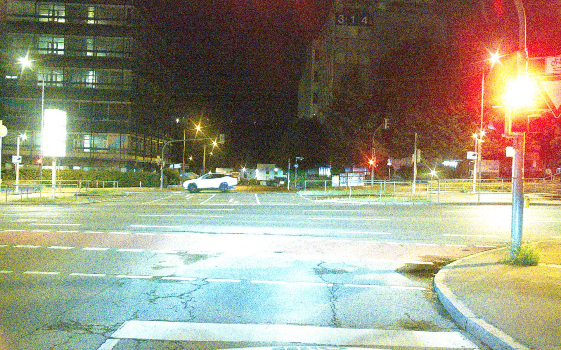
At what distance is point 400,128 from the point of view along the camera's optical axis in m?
53.5

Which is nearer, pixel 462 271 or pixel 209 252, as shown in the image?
pixel 462 271

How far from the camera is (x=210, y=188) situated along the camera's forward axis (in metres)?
40.0

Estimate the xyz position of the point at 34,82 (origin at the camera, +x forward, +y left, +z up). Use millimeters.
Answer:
(58099, 30866, 10598)

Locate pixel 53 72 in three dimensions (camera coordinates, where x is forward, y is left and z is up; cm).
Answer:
(5894, 2896, 1194)

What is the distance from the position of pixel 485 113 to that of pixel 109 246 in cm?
4704

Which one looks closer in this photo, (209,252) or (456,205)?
(209,252)

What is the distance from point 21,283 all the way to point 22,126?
195 feet

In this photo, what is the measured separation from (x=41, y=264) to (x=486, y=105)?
1904 inches

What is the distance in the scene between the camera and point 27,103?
58.8 meters

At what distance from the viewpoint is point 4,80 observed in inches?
2366

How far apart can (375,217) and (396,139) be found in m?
37.6

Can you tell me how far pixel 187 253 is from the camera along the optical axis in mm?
9097

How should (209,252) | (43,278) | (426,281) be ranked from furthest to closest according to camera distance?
1. (209,252)
2. (426,281)
3. (43,278)

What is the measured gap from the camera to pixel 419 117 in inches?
2045

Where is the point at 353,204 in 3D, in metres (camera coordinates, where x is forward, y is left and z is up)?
(23.11, -3.35, -1.53)

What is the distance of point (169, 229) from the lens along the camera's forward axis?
12.9 m

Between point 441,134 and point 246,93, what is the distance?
28.2 metres

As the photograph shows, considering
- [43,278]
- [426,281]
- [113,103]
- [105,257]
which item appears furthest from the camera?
[113,103]

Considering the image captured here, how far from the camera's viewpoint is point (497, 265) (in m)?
8.41

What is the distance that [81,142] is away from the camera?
59.0m

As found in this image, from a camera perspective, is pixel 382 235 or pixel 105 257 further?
pixel 382 235

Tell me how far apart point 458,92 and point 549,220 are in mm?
37589
